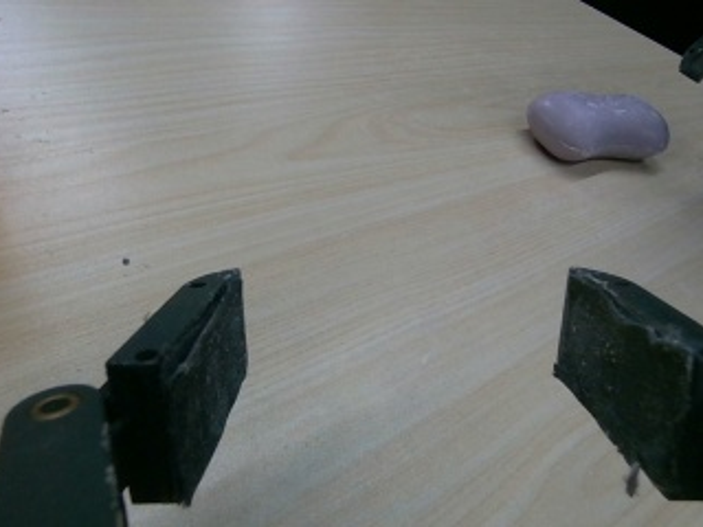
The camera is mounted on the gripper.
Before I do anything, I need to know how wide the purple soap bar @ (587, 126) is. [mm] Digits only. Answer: 37
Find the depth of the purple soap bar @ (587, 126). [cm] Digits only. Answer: 28.0
